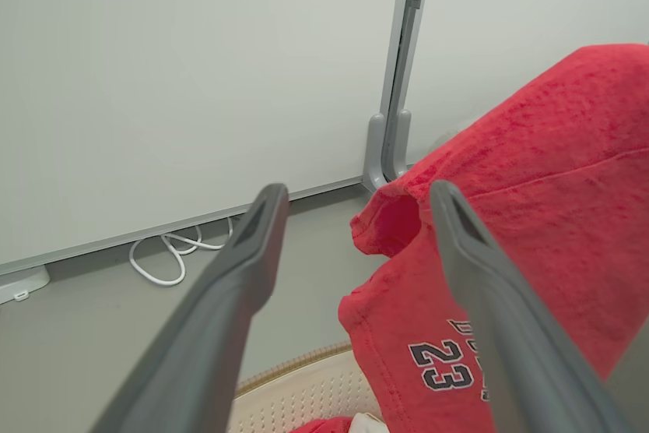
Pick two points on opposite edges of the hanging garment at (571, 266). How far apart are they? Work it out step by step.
Actual size ≈ 13.5 cm
Edge pixels: (472, 125), (628, 346)
Apparent size = √((628 - 472)² + (346 - 125)²) = 271 px
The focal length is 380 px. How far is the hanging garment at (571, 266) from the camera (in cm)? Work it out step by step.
Distance from the camera = focal length · actual size / apparent size = 380 · 13.5 / 271 = 18.9 cm
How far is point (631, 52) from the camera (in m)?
0.17
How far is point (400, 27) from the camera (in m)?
0.79
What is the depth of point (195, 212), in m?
0.74
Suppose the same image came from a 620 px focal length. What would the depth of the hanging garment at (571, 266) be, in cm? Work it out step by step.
Distance from the camera = focal length · actual size / apparent size = 620 · 13.5 / 271 = 30.9 cm
